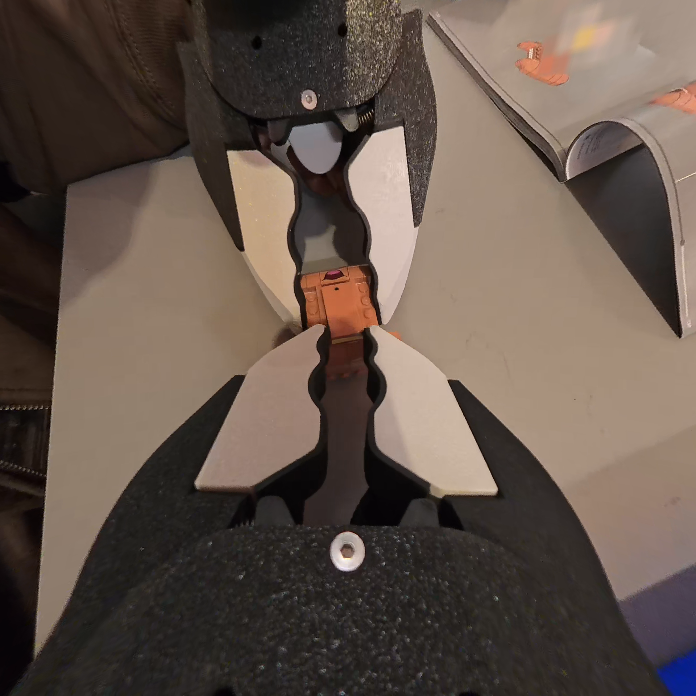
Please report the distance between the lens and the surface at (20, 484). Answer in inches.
The depth is 6.9 inches.
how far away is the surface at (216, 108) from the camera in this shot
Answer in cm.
11.4 centimeters.
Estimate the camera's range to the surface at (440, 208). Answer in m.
I'd say 0.215 meters.
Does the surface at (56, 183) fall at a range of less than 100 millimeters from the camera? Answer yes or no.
no
